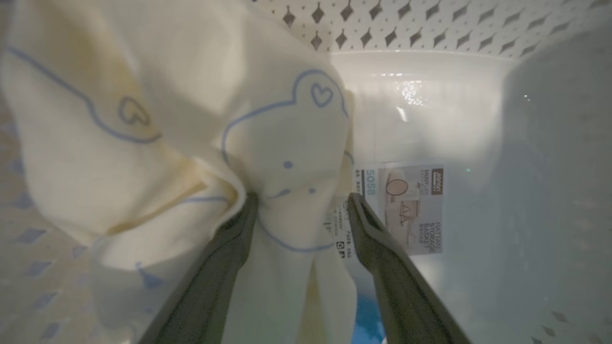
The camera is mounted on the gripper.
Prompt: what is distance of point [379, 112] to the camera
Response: 13.6 centimeters

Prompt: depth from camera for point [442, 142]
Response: 14.0 centimeters

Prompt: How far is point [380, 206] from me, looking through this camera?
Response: 14.7 centimeters

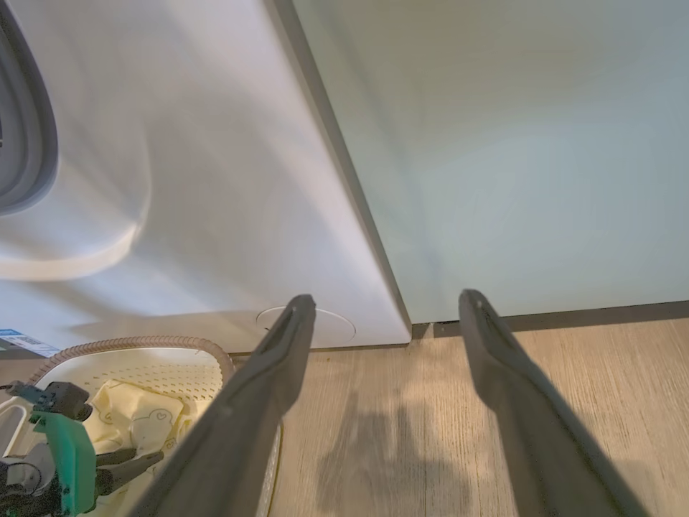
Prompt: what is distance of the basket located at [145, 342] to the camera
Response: 40.4 centimeters

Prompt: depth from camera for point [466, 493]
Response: 33.5 centimeters

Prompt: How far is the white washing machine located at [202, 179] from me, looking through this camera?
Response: 23.6 centimeters

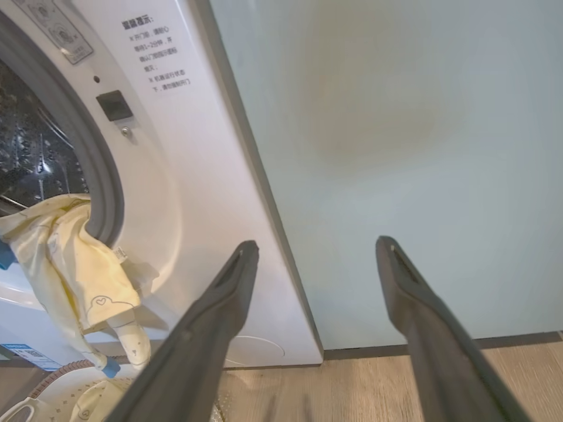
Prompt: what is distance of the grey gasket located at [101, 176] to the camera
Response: 30.2 centimeters

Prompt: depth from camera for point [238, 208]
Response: 28.4 centimeters

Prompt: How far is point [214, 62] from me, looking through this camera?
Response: 20.5 centimeters

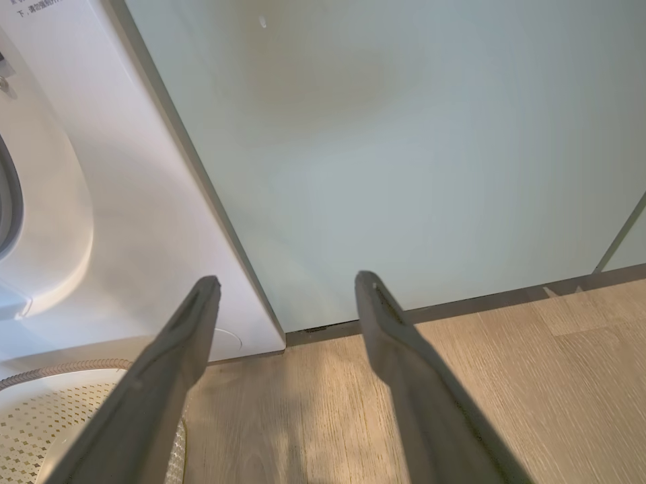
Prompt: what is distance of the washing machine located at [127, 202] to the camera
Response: 26.5 centimeters

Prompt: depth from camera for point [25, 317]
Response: 36.1 centimeters

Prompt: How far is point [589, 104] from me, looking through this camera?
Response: 27.0 centimeters

